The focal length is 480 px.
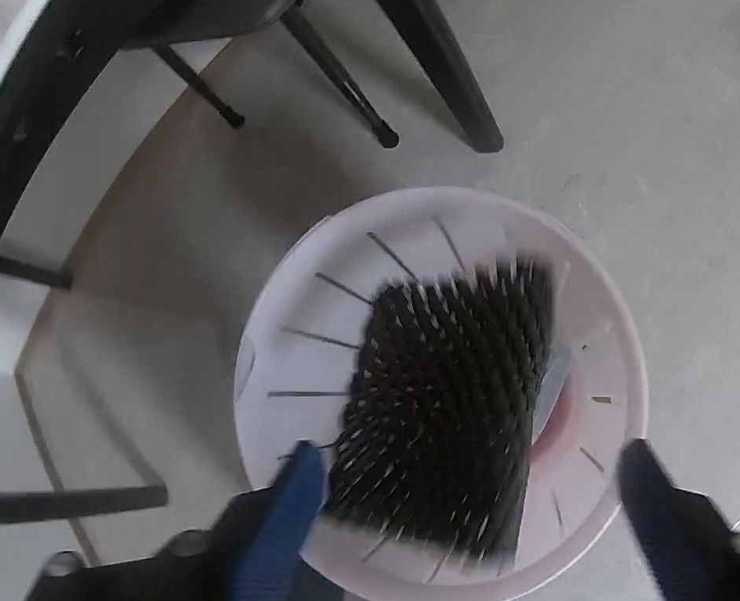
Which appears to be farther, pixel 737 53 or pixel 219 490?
pixel 219 490

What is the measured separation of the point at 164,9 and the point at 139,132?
734mm

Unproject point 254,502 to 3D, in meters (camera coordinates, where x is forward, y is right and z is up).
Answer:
(0.097, -0.027, -0.043)

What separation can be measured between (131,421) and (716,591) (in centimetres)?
125.6

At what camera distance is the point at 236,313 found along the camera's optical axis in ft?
3.267

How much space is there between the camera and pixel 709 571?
6.2 centimetres

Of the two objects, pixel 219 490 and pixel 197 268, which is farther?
pixel 197 268

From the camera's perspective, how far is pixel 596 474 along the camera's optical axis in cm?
26.9

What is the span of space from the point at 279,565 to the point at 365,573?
216 mm

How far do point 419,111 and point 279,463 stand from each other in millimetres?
773

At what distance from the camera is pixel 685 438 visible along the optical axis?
61.6 centimetres

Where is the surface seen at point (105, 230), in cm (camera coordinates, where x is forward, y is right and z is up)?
(124.5, -77.6, 20.3)

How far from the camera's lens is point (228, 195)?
106.3 cm

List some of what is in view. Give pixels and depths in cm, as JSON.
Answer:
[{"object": "bin", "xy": [617, 356], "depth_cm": 24.8}]

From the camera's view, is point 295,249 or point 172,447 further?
point 172,447

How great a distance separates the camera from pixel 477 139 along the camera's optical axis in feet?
2.603

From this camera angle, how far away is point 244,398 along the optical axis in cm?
31.3

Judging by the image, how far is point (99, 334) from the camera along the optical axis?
1190 millimetres
